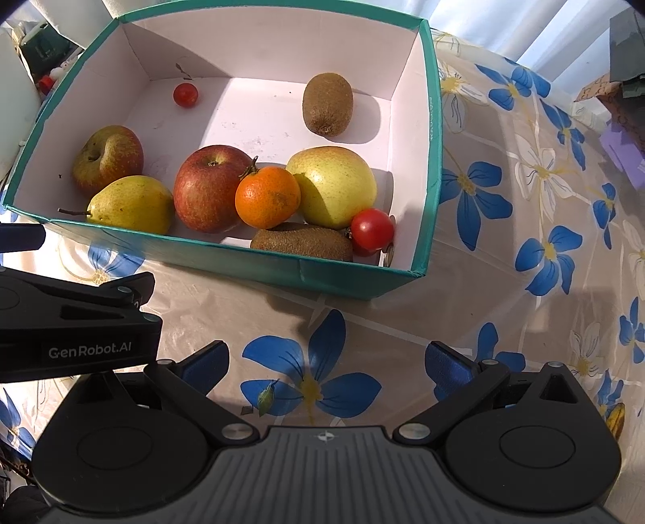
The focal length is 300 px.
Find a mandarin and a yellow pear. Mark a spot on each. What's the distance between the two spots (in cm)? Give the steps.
Mandarin: at (268, 196), depth: about 16.6 cm
Yellow pear: at (131, 206), depth: about 16.9 cm
Gap in the image plane: about 9.9 cm
Depth gap = 16.9 - 16.6 = 0.3 cm
Total distance = sqrt(gap in the image plane^2 + depth gap^2) = sqrt(9.9^2 + 0.3^2) = 9.9 cm
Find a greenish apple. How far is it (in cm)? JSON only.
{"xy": [108, 161], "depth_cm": 17.7}
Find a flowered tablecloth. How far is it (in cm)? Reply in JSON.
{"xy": [524, 226], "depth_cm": 25.2}
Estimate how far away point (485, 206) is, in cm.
25.2
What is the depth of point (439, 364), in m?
0.116
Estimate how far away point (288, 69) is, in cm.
24.2
